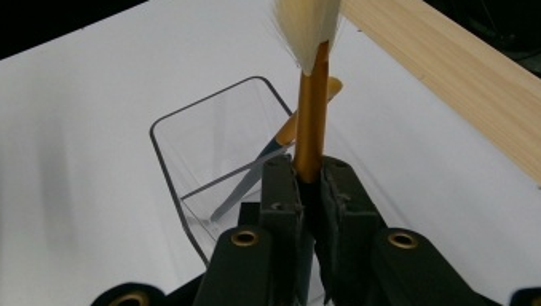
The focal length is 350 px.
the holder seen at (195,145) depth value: 18.3 centimeters
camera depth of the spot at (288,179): 9.2 centimeters
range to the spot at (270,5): 37.5 centimeters
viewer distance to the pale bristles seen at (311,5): 8.2 centimeters
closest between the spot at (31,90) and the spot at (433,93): The spot at (433,93)
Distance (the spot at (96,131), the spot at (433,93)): 28.8 centimeters
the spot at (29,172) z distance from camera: 29.2 centimeters
